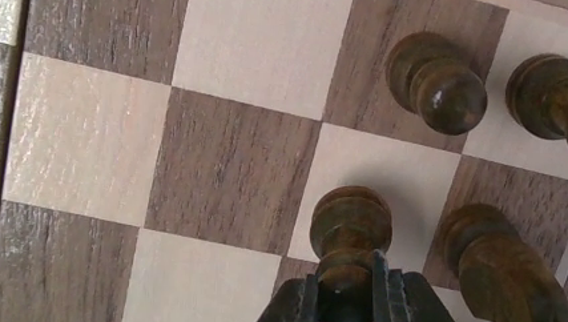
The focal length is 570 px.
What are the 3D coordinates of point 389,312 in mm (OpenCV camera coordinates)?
(14, 20, 77)

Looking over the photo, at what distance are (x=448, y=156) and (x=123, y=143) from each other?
0.215 feet

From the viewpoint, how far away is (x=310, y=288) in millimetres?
83

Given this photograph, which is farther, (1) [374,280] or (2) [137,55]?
(2) [137,55]

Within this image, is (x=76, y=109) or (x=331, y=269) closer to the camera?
(x=331, y=269)

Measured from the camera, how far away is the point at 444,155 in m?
0.116

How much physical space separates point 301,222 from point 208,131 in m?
0.027

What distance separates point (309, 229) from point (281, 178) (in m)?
0.013

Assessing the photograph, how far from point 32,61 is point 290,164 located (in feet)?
0.173

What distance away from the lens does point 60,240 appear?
0.407ft

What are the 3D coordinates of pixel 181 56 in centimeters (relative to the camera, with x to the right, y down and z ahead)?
(-1.9, -2.0, 11.0)

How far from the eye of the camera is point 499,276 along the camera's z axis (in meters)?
0.096

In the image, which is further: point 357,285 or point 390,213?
point 390,213

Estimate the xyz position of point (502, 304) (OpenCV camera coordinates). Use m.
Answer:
(0.037, 0.024, 0.095)

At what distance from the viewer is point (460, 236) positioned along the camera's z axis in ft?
0.376

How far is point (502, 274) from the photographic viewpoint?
9.5 centimetres

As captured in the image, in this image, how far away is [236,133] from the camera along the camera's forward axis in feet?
0.378

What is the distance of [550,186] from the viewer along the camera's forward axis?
117mm

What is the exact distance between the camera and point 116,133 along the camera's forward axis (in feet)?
0.380

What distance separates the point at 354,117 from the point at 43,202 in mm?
65

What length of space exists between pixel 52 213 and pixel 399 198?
0.071 meters
